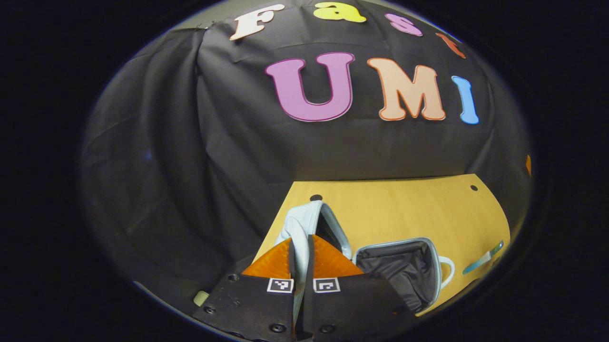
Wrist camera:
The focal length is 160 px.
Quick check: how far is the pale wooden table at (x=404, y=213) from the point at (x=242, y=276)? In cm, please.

Approximately 55.8 centimeters

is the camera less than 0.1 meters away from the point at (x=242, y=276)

Yes

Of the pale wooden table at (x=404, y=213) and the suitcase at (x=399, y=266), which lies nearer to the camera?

The suitcase

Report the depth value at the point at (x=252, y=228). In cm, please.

Approximately 86.2 centimeters

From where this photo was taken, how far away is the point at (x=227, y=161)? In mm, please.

Approximately 682 millimeters

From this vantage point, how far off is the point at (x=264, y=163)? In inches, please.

Approximately 28.3 inches

